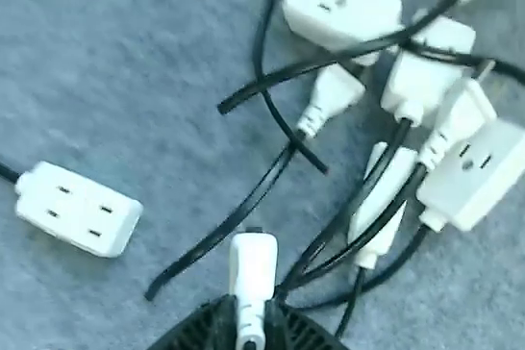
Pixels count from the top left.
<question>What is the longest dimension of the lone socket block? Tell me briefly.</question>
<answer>I'd put the lone socket block at 6 cm.</answer>
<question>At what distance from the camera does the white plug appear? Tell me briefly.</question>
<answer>About 13 cm.</answer>
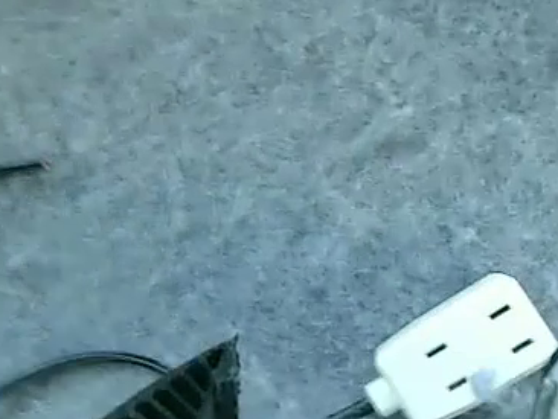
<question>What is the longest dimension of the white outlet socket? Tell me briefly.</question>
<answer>I'd put the white outlet socket at 6 cm.</answer>
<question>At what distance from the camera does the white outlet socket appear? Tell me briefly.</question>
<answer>About 22 cm.</answer>
